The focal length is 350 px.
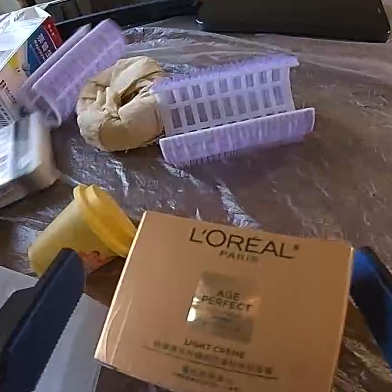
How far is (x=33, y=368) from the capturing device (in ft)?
0.248

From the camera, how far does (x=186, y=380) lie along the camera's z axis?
0.242 ft

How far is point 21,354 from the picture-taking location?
0.071 m

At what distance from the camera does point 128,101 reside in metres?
0.189

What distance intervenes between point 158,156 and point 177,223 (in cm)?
9.3

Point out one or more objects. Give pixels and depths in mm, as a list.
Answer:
- yellow cup [87,227]: 135 mm

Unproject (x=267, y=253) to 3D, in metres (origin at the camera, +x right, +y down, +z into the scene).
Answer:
(0.018, 0.015, 0.088)

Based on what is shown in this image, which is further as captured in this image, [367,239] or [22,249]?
[22,249]

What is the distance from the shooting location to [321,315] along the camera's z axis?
3.03 inches

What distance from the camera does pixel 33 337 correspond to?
78mm

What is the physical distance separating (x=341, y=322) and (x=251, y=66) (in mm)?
127

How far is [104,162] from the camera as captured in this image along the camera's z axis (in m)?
0.190

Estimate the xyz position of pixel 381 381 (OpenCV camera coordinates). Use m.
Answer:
(0.069, 0.074, 0.109)

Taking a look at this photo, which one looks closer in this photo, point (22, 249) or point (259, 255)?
point (259, 255)

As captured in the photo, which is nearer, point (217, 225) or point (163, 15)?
point (217, 225)

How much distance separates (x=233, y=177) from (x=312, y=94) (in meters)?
0.072

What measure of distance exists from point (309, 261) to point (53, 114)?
18.7cm

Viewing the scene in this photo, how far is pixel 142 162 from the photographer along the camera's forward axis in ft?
0.608
